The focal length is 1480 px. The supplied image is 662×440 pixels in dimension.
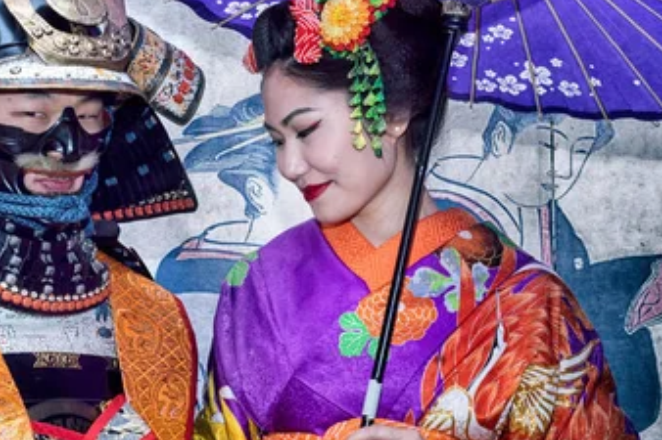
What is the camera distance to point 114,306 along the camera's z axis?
2899 millimetres

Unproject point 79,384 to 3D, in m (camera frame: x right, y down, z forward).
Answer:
(-0.48, 0.31, 2.80)

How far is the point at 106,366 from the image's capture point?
2.84m

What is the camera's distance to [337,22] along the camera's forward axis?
2.84 meters

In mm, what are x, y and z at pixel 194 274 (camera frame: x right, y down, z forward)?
(-293, 118, 3187)

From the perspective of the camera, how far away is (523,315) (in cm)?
297

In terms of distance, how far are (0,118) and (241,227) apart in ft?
2.19

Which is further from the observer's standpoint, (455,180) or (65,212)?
(455,180)

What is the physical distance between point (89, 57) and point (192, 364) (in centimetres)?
68

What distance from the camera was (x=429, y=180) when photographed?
3.24 meters

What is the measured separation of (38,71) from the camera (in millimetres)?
2686

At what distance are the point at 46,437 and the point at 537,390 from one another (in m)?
0.94

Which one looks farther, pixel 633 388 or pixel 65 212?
pixel 633 388

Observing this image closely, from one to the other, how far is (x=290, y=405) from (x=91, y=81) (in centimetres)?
75

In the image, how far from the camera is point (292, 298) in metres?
3.02

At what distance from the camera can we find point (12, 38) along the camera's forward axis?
270 cm

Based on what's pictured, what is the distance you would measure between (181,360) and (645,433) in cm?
111

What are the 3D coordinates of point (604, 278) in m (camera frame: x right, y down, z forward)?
(0.61, 0.13, 3.36)

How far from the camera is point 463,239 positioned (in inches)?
120

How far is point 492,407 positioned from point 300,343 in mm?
395
